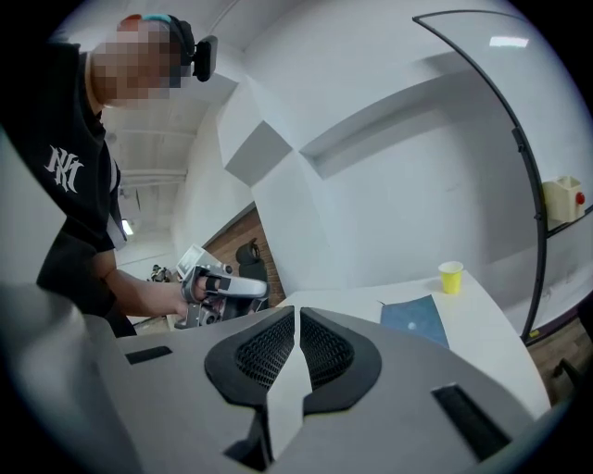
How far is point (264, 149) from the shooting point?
0.637m

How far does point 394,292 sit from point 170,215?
4.664 metres

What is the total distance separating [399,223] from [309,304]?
56.0 cm

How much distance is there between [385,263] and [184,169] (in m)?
2.986

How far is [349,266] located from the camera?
71.5 centimetres

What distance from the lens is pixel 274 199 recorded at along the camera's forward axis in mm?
756

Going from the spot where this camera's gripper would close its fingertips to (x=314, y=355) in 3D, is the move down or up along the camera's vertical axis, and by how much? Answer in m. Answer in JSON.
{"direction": "down", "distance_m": 0.031}

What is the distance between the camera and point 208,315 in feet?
0.647

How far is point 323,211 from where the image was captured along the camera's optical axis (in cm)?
65.7

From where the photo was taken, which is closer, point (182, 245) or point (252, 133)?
point (252, 133)

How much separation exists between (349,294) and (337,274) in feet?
0.364

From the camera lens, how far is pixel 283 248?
2.568 feet

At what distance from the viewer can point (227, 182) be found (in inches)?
44.74

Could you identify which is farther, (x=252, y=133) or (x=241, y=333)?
(x=252, y=133)

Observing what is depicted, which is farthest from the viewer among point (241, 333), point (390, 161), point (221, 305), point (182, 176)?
point (182, 176)

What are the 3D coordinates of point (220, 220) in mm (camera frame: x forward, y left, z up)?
(1312, 780, 165)

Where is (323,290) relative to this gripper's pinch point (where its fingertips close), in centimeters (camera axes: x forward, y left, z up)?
(55.9, -13.8, -21.4)

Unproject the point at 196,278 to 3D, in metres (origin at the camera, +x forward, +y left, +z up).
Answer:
(0.213, 0.181, -0.074)

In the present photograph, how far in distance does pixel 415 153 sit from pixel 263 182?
2.638ft

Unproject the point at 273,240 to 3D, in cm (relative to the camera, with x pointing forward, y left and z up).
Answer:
(81.9, 14.1, -1.9)

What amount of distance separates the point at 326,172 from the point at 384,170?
0.304 m

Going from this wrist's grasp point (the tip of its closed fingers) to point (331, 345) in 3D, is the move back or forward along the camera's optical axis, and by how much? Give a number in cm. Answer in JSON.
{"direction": "back", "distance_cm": 3.9}

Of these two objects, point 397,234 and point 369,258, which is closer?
point 397,234

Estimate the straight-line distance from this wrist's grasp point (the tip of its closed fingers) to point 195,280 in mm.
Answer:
202

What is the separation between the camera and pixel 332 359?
2.57 inches

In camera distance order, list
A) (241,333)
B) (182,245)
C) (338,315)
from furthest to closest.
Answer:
(182,245), (338,315), (241,333)

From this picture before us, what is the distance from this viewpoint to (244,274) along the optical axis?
102.0cm
